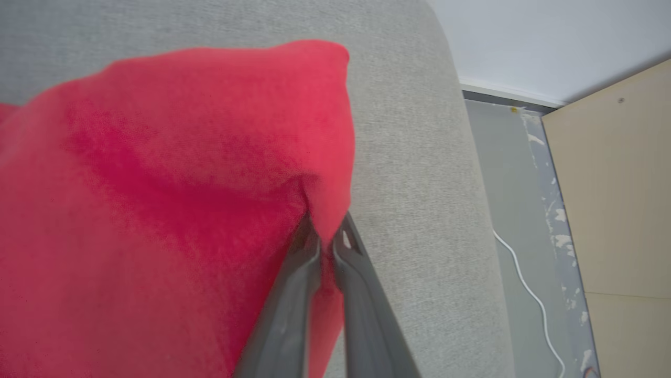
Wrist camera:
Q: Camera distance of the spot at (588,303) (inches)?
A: 33.5 in
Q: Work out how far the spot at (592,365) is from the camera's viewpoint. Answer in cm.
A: 79.0 cm
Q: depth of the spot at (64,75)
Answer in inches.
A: 4.9 in
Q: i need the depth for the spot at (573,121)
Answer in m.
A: 0.822 m
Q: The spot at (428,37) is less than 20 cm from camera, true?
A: Nope
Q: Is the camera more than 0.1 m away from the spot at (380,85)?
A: Yep
